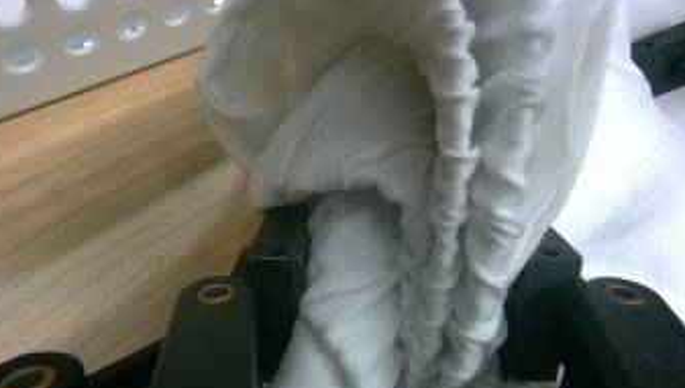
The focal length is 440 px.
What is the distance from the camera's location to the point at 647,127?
13.0cm

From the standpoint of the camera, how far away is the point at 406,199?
7.6cm

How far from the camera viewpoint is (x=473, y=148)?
6.5 centimetres

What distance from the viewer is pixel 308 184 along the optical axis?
3.41 inches

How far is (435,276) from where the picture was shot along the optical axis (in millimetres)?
73

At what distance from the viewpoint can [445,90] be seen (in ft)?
0.208

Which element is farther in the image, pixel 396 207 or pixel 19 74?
pixel 19 74

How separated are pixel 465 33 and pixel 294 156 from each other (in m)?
0.040

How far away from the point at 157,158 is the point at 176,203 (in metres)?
0.016

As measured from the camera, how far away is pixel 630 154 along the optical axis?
4.72 inches

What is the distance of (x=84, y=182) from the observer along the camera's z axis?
4.95 inches

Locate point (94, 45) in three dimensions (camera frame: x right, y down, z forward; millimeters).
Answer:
(-70, -41, 126)

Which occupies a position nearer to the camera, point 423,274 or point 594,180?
point 423,274

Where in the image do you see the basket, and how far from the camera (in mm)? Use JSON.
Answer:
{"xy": [25, 54], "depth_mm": 113}

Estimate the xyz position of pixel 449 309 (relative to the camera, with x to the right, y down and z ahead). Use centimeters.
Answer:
(1.8, 1.9, 7.4)

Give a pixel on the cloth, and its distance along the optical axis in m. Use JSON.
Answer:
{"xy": [410, 166], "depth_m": 0.076}

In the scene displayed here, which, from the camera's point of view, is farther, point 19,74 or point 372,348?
point 19,74

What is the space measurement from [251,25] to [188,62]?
8.5 centimetres

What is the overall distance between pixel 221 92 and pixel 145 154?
2.24 inches
